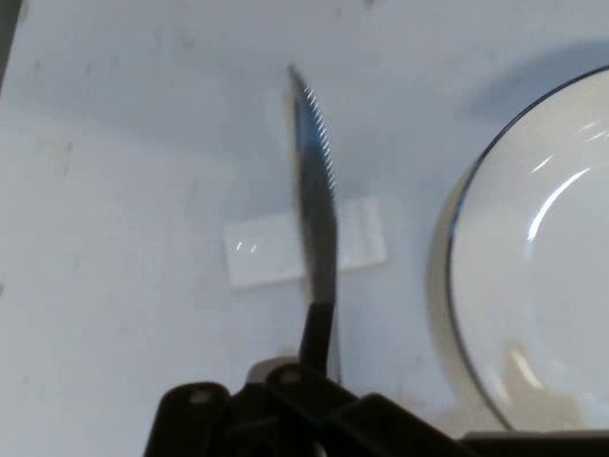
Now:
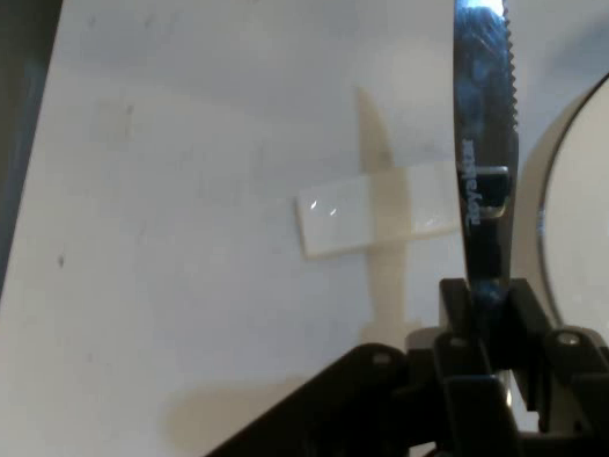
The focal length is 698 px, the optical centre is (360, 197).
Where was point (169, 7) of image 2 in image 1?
[110, 51]
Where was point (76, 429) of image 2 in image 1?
[12, 456]
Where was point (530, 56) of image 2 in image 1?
[449, 99]
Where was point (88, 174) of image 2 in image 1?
[29, 210]
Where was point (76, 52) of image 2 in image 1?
[22, 94]
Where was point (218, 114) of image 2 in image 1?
[153, 153]
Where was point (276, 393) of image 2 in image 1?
hidden
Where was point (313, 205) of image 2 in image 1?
[238, 246]
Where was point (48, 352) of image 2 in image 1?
out of view
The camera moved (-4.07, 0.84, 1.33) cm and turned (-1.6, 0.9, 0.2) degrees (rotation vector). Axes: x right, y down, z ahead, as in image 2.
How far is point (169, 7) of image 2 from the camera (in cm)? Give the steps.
In image 1: (110, 51)
Lens distortion: small
Corrected for the turn = (110, 51) rotated by (1.6, -0.9, -0.2) degrees = (95, 31)
Disparity in x = 95 − 169 = -74 px
Pixels from centre = 95 − 360 = -265 px
Depth = (focal length × move right − pixels from centre × move ahead) ÷ disparity = (698 × (-4.07) − (-265) × 1.33) ÷ (-74) = (-2840.86 − (-352.45)) ÷ (-74) = -2488.41 ÷ (-74) = 33.6 cm
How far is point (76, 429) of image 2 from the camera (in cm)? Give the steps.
In image 1: (12, 456)
Lens distortion: small
Corrected for the turn = (12, 456) rotated by (1.6, -0.9, -0.2) degrees = (3, 437)
Disparity in x = 3 − 76 = -73 px
Pixels from centre = 3 − 360 = -357 px
Depth = (focal length × move right − pixels from centre × move ahead) ÷ disparity = (698 × (-4.07) − (-357) × 1.33) ÷ (-73) = (-2840.86 − (-474.81)) ÷ (-73) = -2366.05 ÷ (-73) = 32.4 cm
